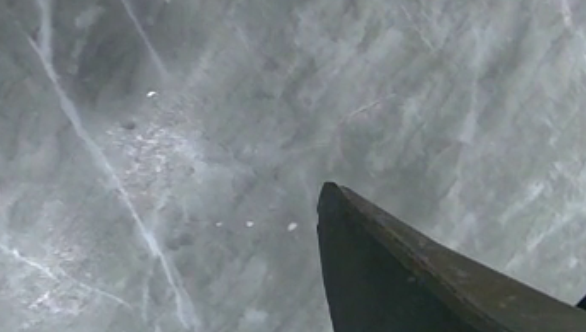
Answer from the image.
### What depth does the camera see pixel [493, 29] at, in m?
0.260

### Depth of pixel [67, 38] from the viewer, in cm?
20.6

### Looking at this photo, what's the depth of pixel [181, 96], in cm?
22.5

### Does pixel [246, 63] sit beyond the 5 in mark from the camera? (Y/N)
Y

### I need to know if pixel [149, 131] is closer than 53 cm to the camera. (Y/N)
Y

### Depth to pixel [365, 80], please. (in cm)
24.8

